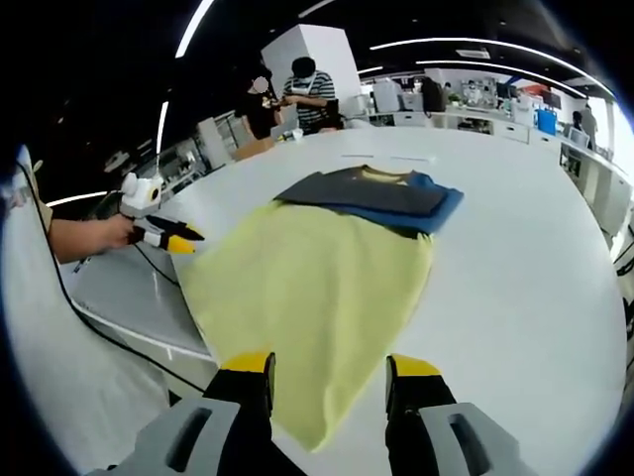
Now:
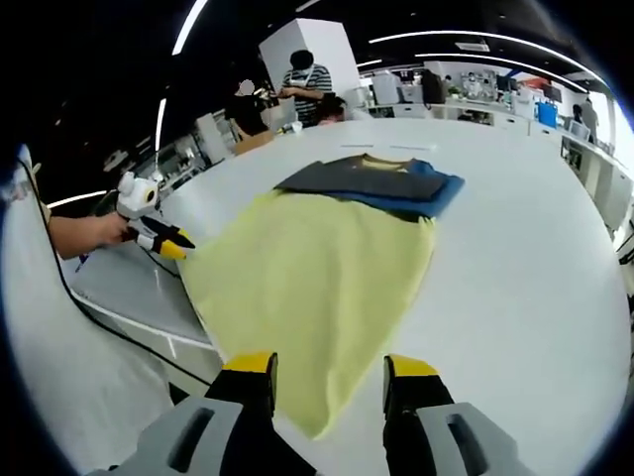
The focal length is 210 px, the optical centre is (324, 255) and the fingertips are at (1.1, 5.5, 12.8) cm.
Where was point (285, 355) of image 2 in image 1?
[284, 368]
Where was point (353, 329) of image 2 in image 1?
[350, 343]
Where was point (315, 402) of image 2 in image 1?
[313, 415]
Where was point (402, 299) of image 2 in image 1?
[400, 315]
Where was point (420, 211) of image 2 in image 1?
[419, 228]
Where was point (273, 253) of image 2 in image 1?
[273, 265]
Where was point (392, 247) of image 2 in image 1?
[391, 263]
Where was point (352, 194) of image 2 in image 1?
[351, 208]
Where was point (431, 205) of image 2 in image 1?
[430, 221]
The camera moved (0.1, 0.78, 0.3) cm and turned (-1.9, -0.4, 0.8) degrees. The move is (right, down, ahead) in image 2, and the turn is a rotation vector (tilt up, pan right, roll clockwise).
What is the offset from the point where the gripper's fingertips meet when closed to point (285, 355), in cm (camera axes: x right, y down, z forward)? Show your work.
In image 1: (284, 368)
Lens distortion: too large to triangulate
Estimated depth ≈ 14.8 cm
Right of the camera ≈ -3.0 cm
Down from the camera ≈ 7.7 cm
Offset = (right, down, depth) − fingertips = (-3.0, 7.7, 14.8) − (1.1, 5.5, 12.8) = (-4.1, 2.2, 2.0) cm
Is that point where the fingertips would close? no
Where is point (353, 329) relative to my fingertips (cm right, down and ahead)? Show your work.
In image 1: (350, 343)
Lens distortion: small
Corrected for the turn = (350, 343) rotated by (1.9, 0.4, -0.8) degrees = (352, 335)
Parallax in y = 335 − 329 = 6 px, too small to triangulate
Estimated depth ≈ 15.0 cm
Right of the camera ≈ 2.1 cm
Down from the camera ≈ 5.5 cm
Offset = (right, down, depth) − fingertips = (2.1, 5.5, 15.0) − (1.1, 5.5, 12.8) = (1.0, 0.0, 2.2) cm
Is that point where the fingertips would close? no
